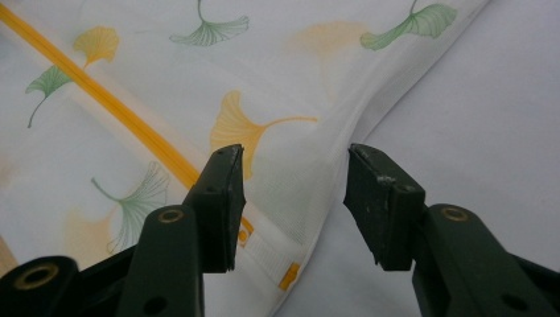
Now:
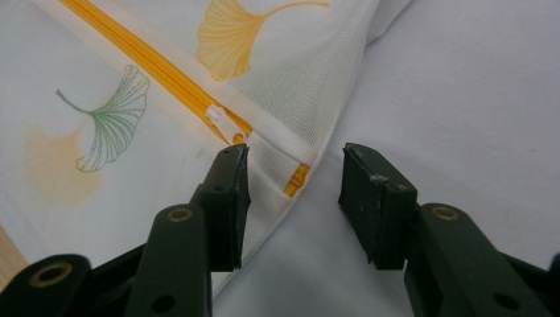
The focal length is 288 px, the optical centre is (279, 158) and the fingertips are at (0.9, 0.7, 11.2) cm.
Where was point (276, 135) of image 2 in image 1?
[273, 236]
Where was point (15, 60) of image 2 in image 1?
[59, 148]
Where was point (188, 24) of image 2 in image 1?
[203, 125]
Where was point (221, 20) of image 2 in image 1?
[229, 126]
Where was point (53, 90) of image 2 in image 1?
[89, 178]
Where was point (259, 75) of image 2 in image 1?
[260, 182]
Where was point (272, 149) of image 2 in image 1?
[269, 249]
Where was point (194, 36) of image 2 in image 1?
[207, 139]
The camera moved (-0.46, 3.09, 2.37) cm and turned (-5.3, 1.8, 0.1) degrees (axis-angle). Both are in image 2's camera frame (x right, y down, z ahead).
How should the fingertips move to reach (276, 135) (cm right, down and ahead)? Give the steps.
Same point in image 1: (273, 236)
Lens distortion: small
Without the rotation = (273, 236) rotated by (5.3, -1.8, -0.1) degrees = (264, 208)
Parallax in y = 208 - 135 = 73 px
Pixels from centre = 208 - 158 = 50 px
Depth = (focal length * move down - pixels from centre * move ahead) / parallax = (288 * 3.09 - 50 * 2.37) / 73 = (889.92 - 118.5) / 73 = 771.42 / 73 = 10.6 cm
Right of the camera = (x - centre x) * depth / focal length = (276 - 279) * 10.6 / 288 = -0.1 cm
Down from the camera = (y - centre y) * depth / focal length = (135 - 158) * 10.6 / 288 = -0.8 cm
From the fingertips = (right, down, depth) - fingertips = (-0.1, -0.8, 10.6) - (0.9, 0.7, 11.2) = (-1.0, -1.5, -0.6) cm
Between the fingers? maybe
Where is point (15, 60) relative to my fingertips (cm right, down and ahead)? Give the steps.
Same point in image 1: (59, 148)
Lens distortion: small
Without the rotation = (59, 148) rotated by (5.3, -1.8, -0.1) degrees = (43, 121)
Parallax in y = 121 - 60 = 61 px
Pixels from centre = 121 - 158 = -37 px
Depth = (focal length * move down - pixels from centre * move ahead) / parallax = (288 * 3.09 - (-37) * 2.37) / 61 = (889.92 - (-87.69)) / 61 = 977.61 / 61 = 16.0 cm
Right of the camera = (x - centre x) * depth / focal length = (15 - 279) * 16.0 / 288 = -14.7 cm
Down from the camera = (y - centre y) * depth / focal length = (60 - 158) * 16.0 / 288 = -5.4 cm
From the fingertips = (right, down, depth) - fingertips = (-14.7, -5.4, 16.0) - (0.9, 0.7, 11.2) = (-15.6, -6.1, 4.8) cm
Between the fingers? no
